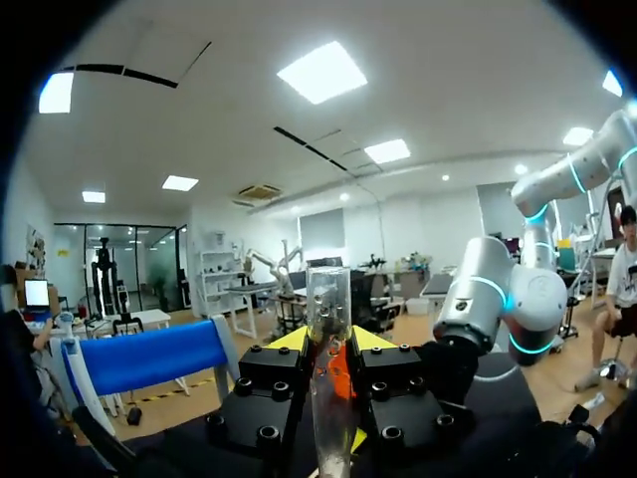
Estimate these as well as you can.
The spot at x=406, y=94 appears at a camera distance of 161 cm.
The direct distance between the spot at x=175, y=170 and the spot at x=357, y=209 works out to 443 cm.
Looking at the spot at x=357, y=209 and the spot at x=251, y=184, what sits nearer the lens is the spot at x=251, y=184.
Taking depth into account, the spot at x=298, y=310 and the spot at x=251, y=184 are 248 cm apart.
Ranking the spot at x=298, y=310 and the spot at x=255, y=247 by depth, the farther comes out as the spot at x=255, y=247.
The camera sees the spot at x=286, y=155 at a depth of 282 cm.
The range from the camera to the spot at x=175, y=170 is 249 cm.
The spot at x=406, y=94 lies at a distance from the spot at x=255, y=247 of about 487 cm.
